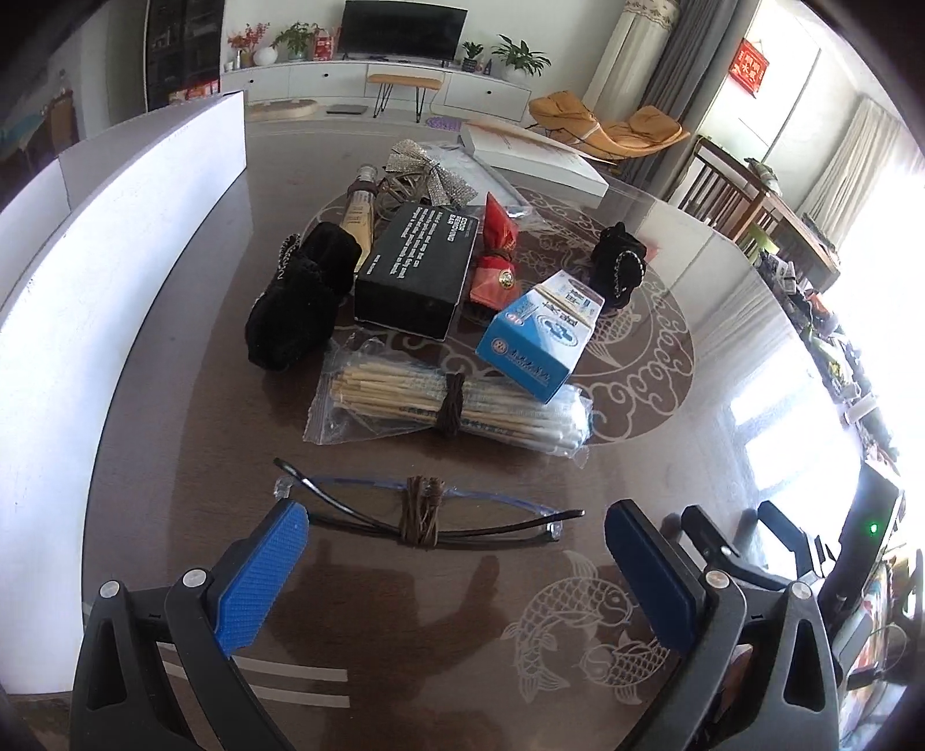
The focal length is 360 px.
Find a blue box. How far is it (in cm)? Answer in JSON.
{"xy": [541, 335], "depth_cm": 15.3}
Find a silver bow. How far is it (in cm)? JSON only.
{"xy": [427, 167], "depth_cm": 24.5}
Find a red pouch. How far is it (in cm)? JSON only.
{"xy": [494, 254], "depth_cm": 23.9}
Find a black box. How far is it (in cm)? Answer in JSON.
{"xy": [417, 268], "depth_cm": 19.3}
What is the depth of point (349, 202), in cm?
25.3
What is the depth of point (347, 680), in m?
0.112
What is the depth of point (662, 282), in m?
0.339
